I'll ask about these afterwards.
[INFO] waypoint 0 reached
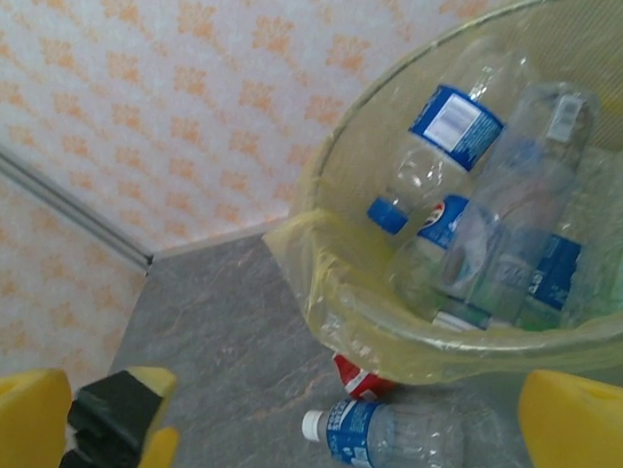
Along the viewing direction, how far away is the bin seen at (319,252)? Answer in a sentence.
The photo places the bin seen at (319,252) at a depth of 27.7 centimetres.
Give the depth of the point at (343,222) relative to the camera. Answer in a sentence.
The z-distance from the camera to the point at (343,222) is 32.5 centimetres.
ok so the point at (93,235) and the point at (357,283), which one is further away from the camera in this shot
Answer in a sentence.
From the camera's viewpoint, the farther of the point at (93,235) and the point at (357,283) is the point at (93,235).
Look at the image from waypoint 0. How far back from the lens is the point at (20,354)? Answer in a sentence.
Relative to the camera, the point at (20,354) sits at a depth of 75.9 centimetres.
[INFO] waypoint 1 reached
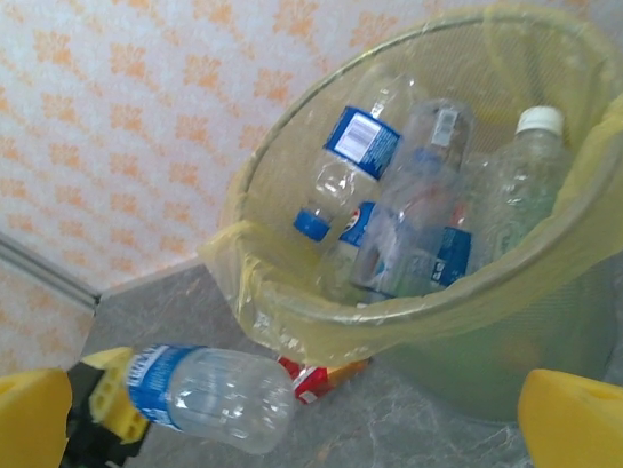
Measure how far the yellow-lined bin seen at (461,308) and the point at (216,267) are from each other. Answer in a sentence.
The 3D distance between the yellow-lined bin seen at (461,308) and the point at (216,267) comes to 16.5 centimetres.
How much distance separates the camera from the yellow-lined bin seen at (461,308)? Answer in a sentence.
Along the camera's viewing axis, the yellow-lined bin seen at (461,308) is 22.1 centimetres out.
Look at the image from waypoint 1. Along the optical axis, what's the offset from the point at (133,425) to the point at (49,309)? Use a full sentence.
The distance from the camera to the point at (49,309) minus the distance to the point at (133,425) comes out to 54.0 centimetres.
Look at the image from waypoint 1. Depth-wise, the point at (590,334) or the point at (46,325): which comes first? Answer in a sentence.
Depth-wise, of the point at (590,334) and the point at (46,325), the nearer is the point at (590,334).
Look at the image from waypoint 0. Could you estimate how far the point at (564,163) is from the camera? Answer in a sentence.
Seen from the camera, the point at (564,163) lies at a depth of 27.1 centimetres.
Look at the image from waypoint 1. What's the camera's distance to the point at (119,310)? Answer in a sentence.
From the lens, the point at (119,310) is about 88.0 centimetres away.
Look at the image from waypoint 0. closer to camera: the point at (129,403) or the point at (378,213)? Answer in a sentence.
Of the point at (378,213) and the point at (129,403), the one nearer the lens is the point at (129,403).
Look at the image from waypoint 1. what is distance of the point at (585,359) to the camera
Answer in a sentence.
The camera is separated from the point at (585,359) by 35.1 centimetres.
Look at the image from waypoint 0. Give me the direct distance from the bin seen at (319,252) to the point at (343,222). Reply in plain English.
Straight-line distance, the bin seen at (319,252) to the point at (343,222): 5.5 centimetres.
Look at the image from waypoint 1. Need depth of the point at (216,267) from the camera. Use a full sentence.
The distance between the camera and the point at (216,267) comes out to 30.9 centimetres.
